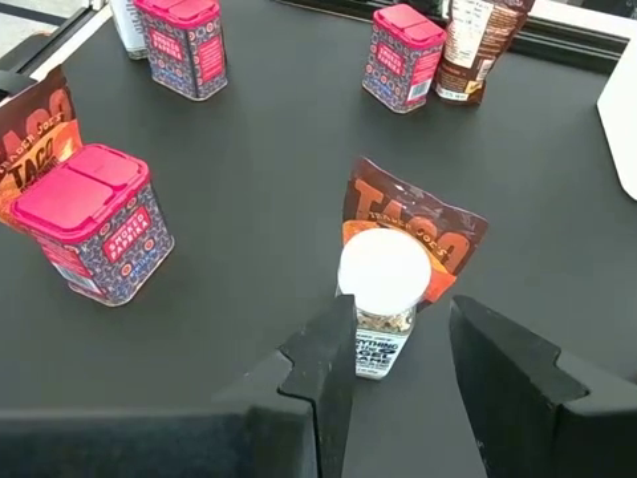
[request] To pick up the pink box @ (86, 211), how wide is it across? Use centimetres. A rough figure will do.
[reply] 7 centimetres.
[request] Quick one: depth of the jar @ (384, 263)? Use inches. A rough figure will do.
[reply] 8 inches.
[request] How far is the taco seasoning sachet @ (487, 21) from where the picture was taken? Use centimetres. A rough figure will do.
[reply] 41 centimetres.
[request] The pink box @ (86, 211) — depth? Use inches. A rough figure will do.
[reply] 9 inches.
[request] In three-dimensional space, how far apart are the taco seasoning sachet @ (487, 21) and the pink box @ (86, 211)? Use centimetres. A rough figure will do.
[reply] 38 centimetres.
